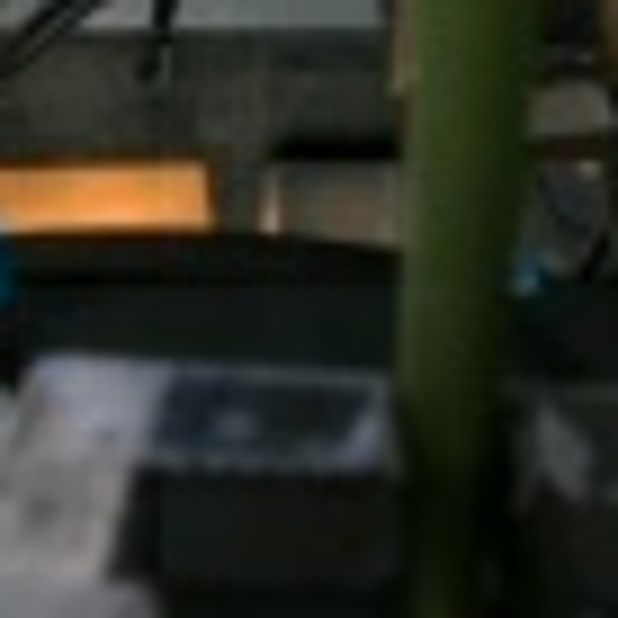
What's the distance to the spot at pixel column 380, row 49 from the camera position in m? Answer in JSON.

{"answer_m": 2.02}

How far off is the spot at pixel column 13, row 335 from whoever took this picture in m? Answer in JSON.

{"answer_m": 1.02}

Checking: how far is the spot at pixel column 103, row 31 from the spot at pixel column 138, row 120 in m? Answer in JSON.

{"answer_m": 0.44}

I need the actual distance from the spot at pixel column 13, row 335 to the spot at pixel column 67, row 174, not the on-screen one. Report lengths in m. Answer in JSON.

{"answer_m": 1.26}

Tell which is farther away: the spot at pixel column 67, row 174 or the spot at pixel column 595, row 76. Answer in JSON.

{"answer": "spot at pixel column 67, row 174"}

